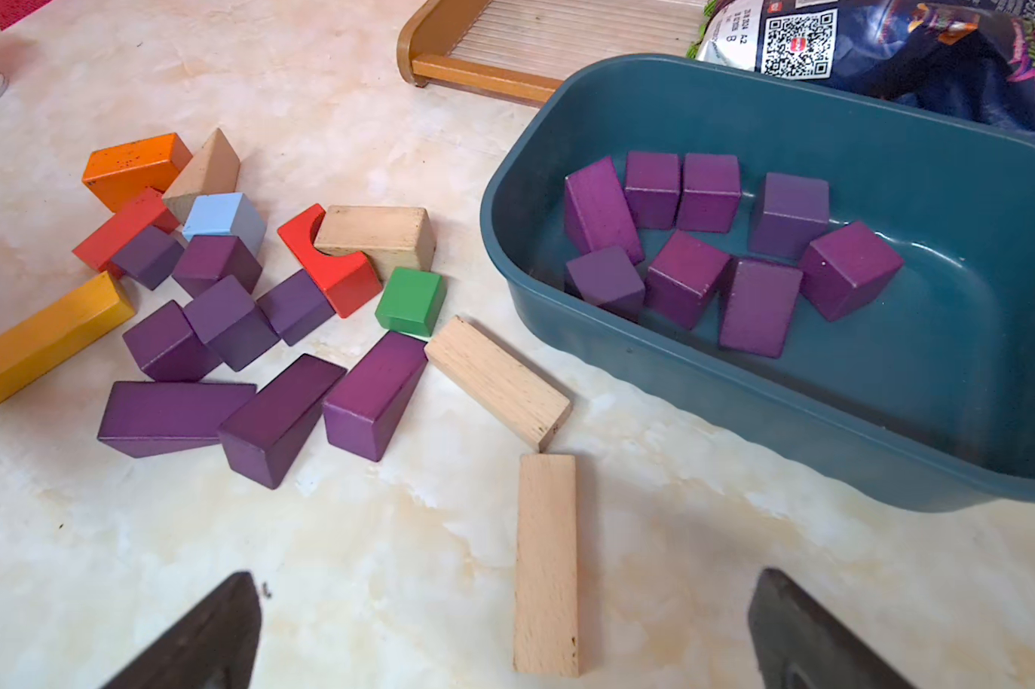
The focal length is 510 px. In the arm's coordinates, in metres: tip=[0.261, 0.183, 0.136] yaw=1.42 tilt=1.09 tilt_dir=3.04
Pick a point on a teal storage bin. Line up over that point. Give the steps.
Teal storage bin: pixel (990, 387)
Going straight down, the gripper lands at: (532, 650)
Error right in the picture ≈ 0.206 m
Error up in the picture ≈ 0.093 m
Picture right, in the arm's axes = (cos(yaw), sin(yaw)) = (cos(1.42), sin(1.42)) = (0.150, 0.989)
Picture up, in the arm's axes = (-sin(yaw), cos(yaw)) = (-0.989, 0.150)
Move = error right × picture right + error up × picture up = 0.206 × (0.150, 0.989) + 0.093 × (-0.989, 0.150) = (-0.061, 0.218) m
New position = tip + move = (0.261, 0.183) + (-0.061, 0.218) = (0.200, 0.401) m
Length of the move = √((-0.061)² + 0.218²) = 0.226 m
Lined up to begin with (within 0.02 m)? 0.226 ≥ 0.02, so no
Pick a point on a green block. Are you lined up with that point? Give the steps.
Green block: pixel (413, 296)
Going straight down, the gripper lands at: (532, 650)
Error right in the picture ≈ -0.059 m
Error up in the picture ≈ 0.153 m
Picture right, in the arm's axes = (cos(yaw), sin(yaw)) = (cos(1.42), sin(1.42)) = (0.150, 0.989)
Picture up, in the arm's axes = (-sin(yaw), cos(yaw)) = (-0.989, 0.150)
Move = error right × picture right + error up × picture up = -0.059 × (0.150, 0.989) + 0.153 × (-0.989, 0.150) = (-0.160, -0.035) m
New position = tip + move = (0.261, 0.183) + (-0.160, -0.035) = (0.101, 0.148) m
Length of the move = √((-0.160)² + (-0.035)²) = 0.164 m
Lined up (within 0.02 m)? 0.164 ≥ 0.02, so no
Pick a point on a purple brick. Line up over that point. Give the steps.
Purple brick: pixel (368, 399)
Going straight down, the gripper lands at: (532, 650)
Error right in the picture ≈ -0.074 m
Error up in the picture ≈ 0.094 m
Picture right, in the arm's axes = (cos(yaw), sin(yaw)) = (cos(1.42), sin(1.42)) = (0.150, 0.989)
Picture up, in the arm's axes = (-sin(yaw), cos(yaw)) = (-0.989, 0.150)
Move = error right × picture right + error up × picture up = -0.074 × (0.150, 0.989) + 0.094 × (-0.989, 0.150) = (-0.104, -0.059) m
New position = tip + move = (0.261, 0.183) + (-0.104, -0.059) = (0.157, 0.124) m
Length of the move = √((-0.104)² + (-0.059)²) = 0.120 m
Lined up to begin with (within 0.02 m)? 0.120 ≥ 0.02, so no
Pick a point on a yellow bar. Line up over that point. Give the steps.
Yellow bar: pixel (71, 324)
Going straight down, the gripper lands at: (532, 650)
Error right in the picture ≈ -0.258 m
Error up in the picture ≈ 0.148 m
Picture right, in the arm's axes = (cos(yaw), sin(yaw)) = (cos(1.42), sin(1.42)) = (0.150, 0.989)
Picture up, in the arm's axes = (-sin(yaw), cos(yaw)) = (-0.989, 0.150)
Move = error right × picture right + error up × picture up = -0.258 × (0.150, 0.989) + 0.148 × (-0.989, 0.150) = (-0.185, -0.233) m
New position = tip + move = (0.261, 0.183) + (-0.185, -0.233) = (0.076, -0.050) m
Length of the move = √((-0.185)² + (-0.233)²) = 0.298 m
Lined up to begin with (within 0.02 m)? 0.298 ≥ 0.02, so no
